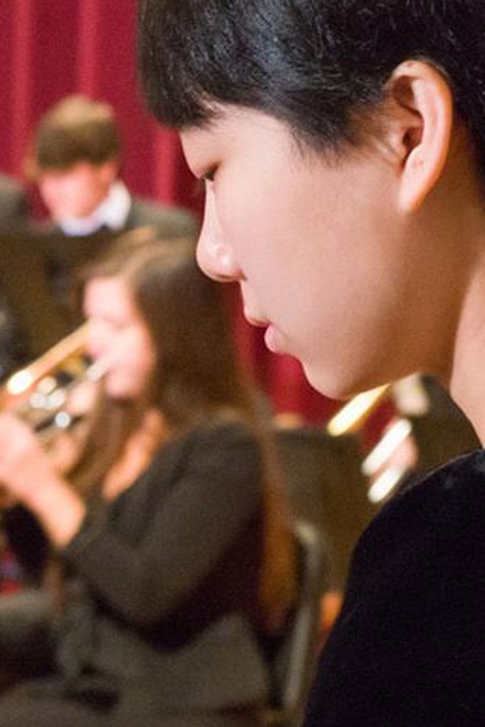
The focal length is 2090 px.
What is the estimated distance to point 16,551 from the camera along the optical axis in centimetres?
463

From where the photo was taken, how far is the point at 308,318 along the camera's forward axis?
972 mm

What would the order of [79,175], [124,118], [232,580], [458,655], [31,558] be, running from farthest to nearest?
[124,118] → [79,175] → [31,558] → [232,580] → [458,655]

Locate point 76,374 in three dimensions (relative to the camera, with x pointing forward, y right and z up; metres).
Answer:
(4.64, -0.37, -0.02)

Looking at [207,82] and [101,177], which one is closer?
[207,82]

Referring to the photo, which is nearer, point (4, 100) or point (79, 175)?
point (79, 175)

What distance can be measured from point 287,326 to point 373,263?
57 mm

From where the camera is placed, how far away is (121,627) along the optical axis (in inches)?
149

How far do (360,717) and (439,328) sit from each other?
0.21 metres

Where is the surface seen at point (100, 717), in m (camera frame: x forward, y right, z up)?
(3.66, -0.25, -0.62)

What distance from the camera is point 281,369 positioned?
7.22 metres

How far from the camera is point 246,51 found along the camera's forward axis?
958 millimetres

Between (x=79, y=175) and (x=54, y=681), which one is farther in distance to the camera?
(x=79, y=175)

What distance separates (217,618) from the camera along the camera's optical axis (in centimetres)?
374

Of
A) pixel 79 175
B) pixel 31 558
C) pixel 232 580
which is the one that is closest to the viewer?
pixel 232 580

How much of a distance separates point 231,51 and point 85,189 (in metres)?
5.57

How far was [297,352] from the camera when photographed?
99 cm

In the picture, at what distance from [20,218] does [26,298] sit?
1.70 metres

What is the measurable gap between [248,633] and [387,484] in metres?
0.78

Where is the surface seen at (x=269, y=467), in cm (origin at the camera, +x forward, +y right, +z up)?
(375, 5, -19)

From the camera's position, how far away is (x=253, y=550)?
12.3 ft

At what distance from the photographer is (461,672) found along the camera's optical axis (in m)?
0.84

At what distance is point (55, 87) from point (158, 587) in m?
4.45
